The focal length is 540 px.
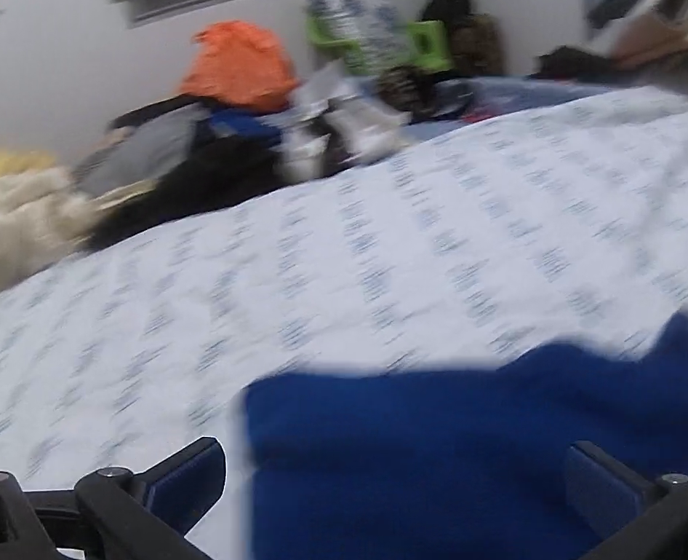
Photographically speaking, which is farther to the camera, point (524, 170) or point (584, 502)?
point (524, 170)

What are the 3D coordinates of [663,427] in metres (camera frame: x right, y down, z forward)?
(0.145, 0.066, 0.209)

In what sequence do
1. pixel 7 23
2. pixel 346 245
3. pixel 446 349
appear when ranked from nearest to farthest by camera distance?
pixel 446 349, pixel 346 245, pixel 7 23

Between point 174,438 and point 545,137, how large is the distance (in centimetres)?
55.0

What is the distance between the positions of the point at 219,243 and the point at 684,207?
0.459m

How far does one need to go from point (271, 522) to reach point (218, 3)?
2257 mm

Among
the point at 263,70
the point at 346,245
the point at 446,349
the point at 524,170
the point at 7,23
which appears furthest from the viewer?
the point at 7,23

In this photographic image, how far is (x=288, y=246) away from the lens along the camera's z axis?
51.8cm

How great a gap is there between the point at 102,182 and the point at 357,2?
1.750 meters

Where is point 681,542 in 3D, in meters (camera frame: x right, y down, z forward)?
(0.052, 0.041, 0.065)

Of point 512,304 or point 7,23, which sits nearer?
point 512,304

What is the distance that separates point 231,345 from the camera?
0.387 m

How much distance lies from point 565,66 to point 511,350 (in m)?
1.661

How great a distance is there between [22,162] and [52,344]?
0.506 metres

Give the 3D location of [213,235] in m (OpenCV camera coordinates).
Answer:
(-0.145, -0.050, 0.590)

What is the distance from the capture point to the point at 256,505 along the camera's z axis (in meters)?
0.203

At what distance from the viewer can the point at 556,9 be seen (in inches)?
83.82

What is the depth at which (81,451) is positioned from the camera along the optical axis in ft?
1.050

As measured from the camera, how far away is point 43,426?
1.159 feet

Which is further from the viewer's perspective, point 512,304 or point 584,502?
point 512,304

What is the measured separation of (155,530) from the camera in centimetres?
7.5

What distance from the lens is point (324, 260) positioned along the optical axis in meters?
0.477

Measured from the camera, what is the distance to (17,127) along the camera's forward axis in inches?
67.26
